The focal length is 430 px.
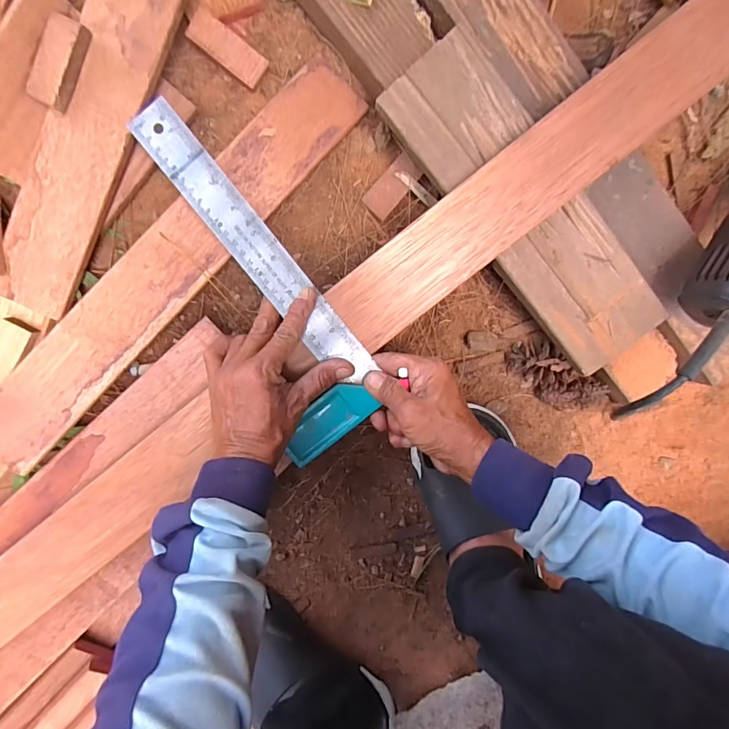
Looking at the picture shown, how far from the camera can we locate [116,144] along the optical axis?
1.178ft

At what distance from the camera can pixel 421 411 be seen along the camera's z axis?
12.99 inches

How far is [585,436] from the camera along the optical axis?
1.510 feet

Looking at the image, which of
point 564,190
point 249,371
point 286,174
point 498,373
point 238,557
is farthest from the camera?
point 498,373

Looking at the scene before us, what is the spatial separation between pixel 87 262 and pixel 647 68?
494 millimetres

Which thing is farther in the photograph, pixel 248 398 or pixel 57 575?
pixel 57 575

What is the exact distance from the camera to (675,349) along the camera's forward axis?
42.5 cm

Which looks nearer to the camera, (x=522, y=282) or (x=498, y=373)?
(x=522, y=282)

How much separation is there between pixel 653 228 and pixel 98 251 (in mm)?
512

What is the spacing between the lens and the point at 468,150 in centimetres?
35.8

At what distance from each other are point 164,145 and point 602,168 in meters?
0.357

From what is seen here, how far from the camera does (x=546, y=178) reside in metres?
0.352

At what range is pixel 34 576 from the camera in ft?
1.268

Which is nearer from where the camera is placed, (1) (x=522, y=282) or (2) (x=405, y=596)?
(1) (x=522, y=282)

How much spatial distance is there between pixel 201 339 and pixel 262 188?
0.482 feet

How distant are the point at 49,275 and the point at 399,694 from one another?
0.562 meters

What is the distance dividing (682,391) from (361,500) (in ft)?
1.196

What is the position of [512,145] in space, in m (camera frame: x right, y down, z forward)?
(0.120, -0.177, 0.347)

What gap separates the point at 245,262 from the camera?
1.170ft

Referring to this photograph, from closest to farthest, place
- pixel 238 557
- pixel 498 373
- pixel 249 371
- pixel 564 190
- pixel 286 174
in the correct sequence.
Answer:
pixel 238 557 < pixel 249 371 < pixel 564 190 < pixel 286 174 < pixel 498 373

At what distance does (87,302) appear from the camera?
371 mm

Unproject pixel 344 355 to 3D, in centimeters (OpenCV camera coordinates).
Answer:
(-1.8, -0.8, 37.0)

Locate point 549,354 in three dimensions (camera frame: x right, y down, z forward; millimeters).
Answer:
(181, -10, 420)
